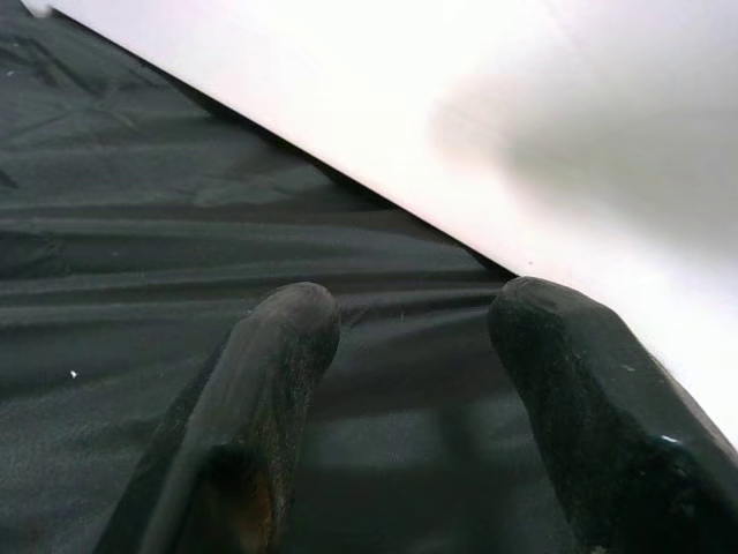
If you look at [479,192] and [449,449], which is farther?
[479,192]

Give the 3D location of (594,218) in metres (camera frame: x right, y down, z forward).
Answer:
(0.086, -0.022, 0.182)

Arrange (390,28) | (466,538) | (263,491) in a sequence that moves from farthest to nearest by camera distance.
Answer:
(390,28) > (466,538) > (263,491)

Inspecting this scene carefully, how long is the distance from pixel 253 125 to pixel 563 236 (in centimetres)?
18.3

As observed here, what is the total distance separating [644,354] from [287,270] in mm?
163

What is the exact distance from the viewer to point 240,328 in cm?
7.5

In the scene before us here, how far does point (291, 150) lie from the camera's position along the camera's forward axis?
261mm

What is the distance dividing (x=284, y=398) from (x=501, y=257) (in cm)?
16.5

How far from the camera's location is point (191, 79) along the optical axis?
0.296m

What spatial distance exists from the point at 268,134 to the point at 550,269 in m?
0.171

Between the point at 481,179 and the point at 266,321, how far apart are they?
0.502ft

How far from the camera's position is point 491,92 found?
179 mm

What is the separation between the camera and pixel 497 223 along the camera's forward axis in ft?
0.690

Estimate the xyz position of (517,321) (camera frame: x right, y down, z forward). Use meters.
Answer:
(0.026, 0.009, 0.086)

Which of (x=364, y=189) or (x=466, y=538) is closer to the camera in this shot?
(x=466, y=538)

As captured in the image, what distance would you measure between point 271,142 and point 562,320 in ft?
0.744

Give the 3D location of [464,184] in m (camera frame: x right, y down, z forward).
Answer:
(0.041, -0.041, 0.211)

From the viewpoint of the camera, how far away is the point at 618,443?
5.7 centimetres

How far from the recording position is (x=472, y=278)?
7.84 inches

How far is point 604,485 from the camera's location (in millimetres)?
61

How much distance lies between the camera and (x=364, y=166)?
0.778 feet

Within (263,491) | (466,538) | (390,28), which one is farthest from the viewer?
(390,28)
